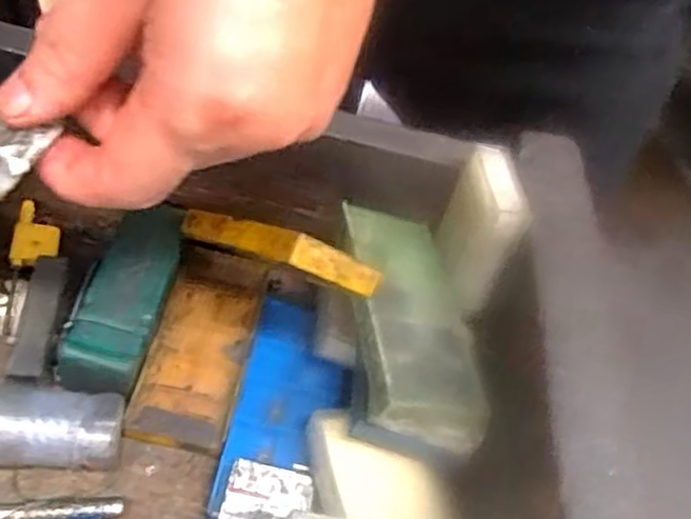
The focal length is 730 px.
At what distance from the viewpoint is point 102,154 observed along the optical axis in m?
0.217

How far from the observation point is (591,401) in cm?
20.7

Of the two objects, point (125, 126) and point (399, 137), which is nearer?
point (125, 126)

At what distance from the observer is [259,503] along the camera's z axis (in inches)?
10.20

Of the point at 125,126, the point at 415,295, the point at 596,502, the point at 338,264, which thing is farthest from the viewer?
the point at 415,295

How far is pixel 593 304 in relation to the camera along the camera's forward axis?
230 millimetres

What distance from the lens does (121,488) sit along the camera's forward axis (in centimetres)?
26.1

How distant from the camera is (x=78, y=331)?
0.877ft

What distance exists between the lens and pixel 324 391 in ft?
0.976

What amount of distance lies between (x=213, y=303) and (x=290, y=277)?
1.62 inches

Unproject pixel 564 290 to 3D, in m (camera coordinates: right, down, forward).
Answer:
(0.070, 0.010, 0.234)

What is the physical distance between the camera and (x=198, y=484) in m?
0.269

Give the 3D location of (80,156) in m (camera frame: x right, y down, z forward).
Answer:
(-0.082, -0.032, 0.227)

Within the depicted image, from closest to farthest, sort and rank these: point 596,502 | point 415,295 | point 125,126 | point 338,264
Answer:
point 596,502, point 125,126, point 338,264, point 415,295

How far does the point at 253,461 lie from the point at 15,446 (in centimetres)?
8.1

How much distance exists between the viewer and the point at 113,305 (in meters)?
0.278

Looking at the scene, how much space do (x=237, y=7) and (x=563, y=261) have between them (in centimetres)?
13.1

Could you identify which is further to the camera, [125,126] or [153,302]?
[153,302]

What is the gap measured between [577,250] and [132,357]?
0.541 feet

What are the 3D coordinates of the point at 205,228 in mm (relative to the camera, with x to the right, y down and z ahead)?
(-53, -12, 280)

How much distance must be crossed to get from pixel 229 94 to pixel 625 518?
14.9 centimetres

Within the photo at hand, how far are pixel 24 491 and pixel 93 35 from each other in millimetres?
156
